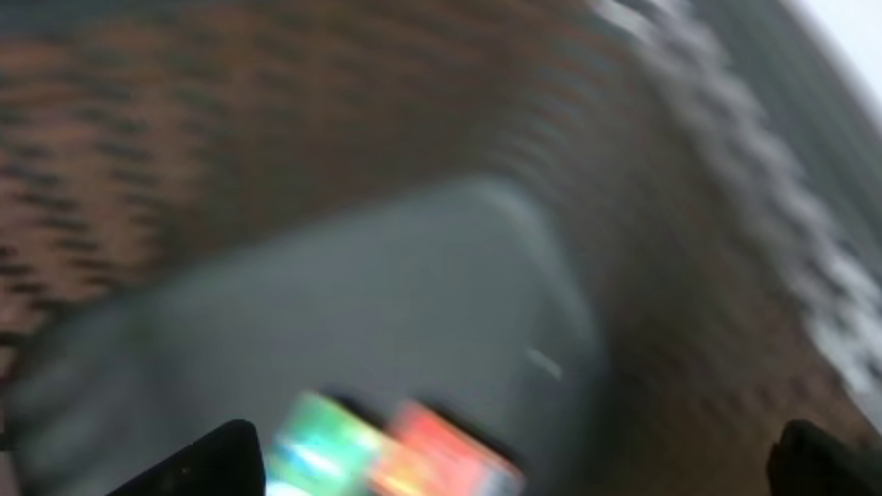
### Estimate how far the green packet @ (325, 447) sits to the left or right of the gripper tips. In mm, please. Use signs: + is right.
-112

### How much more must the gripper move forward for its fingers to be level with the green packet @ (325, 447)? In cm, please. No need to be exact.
22

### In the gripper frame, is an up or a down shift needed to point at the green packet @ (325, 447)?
down

